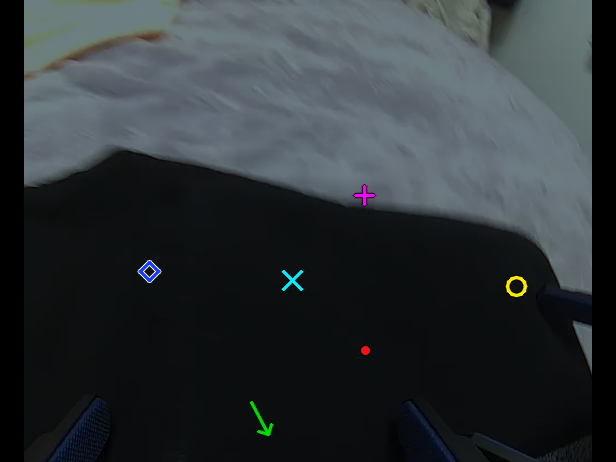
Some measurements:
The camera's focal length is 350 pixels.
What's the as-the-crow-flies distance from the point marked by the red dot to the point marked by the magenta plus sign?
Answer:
12.5 centimeters
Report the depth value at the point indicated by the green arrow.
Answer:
9.8 centimeters
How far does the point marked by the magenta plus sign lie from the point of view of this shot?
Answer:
23.1 centimeters
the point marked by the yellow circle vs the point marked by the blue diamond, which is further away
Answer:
the point marked by the yellow circle
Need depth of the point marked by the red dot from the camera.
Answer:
12.8 centimeters
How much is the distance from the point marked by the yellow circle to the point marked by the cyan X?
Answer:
13.6 centimeters
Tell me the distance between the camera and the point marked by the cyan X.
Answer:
13.8 centimeters
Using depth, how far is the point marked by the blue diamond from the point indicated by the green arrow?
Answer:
7.8 centimeters
